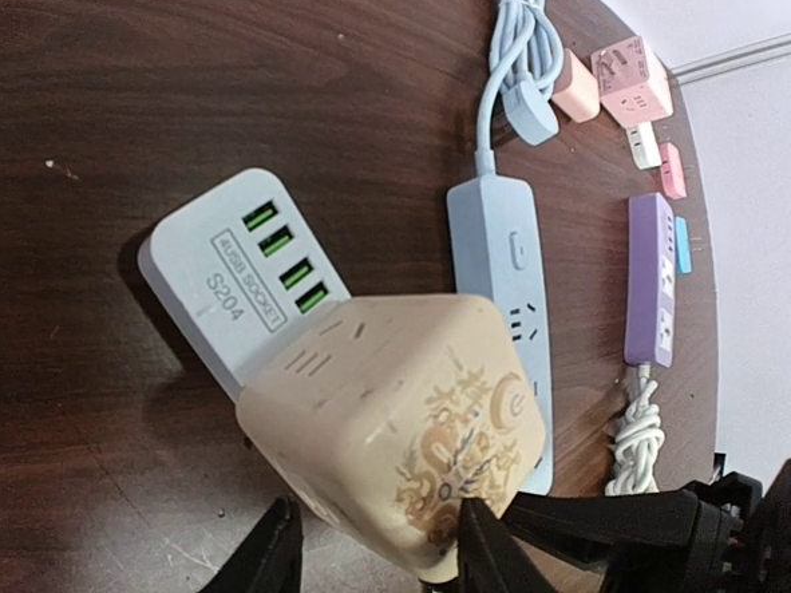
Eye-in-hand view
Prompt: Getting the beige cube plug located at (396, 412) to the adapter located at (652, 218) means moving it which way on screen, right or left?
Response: right

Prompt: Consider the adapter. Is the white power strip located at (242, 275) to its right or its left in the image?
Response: left

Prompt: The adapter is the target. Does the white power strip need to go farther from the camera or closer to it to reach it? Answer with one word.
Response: farther

